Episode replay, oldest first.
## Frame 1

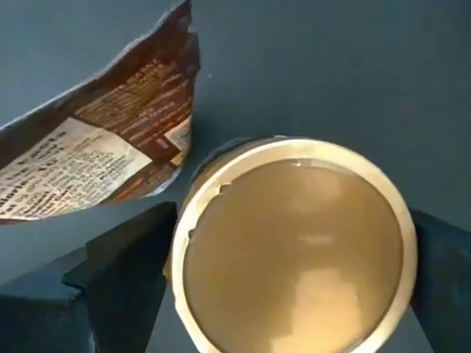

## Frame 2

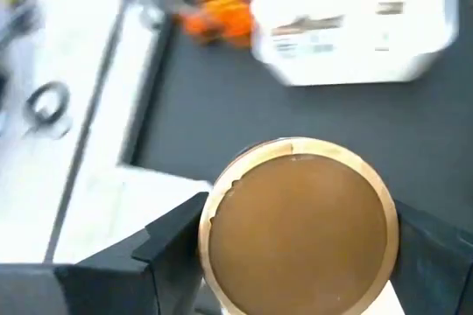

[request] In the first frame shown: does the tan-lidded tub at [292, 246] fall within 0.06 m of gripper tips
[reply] yes
